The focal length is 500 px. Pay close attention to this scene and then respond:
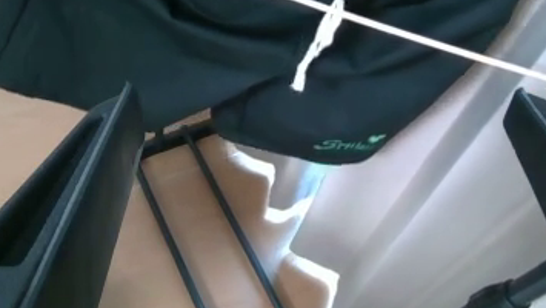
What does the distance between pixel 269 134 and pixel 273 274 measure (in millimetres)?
690

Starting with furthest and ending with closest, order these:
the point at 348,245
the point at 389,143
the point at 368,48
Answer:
1. the point at 348,245
2. the point at 389,143
3. the point at 368,48

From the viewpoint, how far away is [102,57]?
1.873 feet

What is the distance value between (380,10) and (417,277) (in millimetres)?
580

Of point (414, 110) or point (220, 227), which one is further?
point (220, 227)

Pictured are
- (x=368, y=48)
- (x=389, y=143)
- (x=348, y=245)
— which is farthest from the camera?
(x=348, y=245)

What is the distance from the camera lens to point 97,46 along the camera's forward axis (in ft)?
1.840

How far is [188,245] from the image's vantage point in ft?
4.100

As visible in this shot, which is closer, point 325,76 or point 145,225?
point 325,76

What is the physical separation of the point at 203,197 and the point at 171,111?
2.414 feet

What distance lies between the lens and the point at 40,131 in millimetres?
1317

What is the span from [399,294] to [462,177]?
39.8 centimetres

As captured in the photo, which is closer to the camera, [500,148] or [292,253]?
[500,148]

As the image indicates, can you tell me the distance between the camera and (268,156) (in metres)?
1.351

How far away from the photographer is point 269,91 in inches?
22.96

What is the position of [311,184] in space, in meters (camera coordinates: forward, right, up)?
(1.210, 0.092, -0.071)

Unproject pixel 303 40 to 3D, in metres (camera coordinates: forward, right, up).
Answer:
(0.516, 0.032, 0.120)

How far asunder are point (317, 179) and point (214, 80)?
0.648 metres

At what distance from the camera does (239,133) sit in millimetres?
651

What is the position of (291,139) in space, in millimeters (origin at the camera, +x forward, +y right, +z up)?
(639, 23, 20)

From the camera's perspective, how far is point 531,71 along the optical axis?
48.2cm

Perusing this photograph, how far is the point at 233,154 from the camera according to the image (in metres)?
1.412

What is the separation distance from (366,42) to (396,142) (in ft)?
1.077
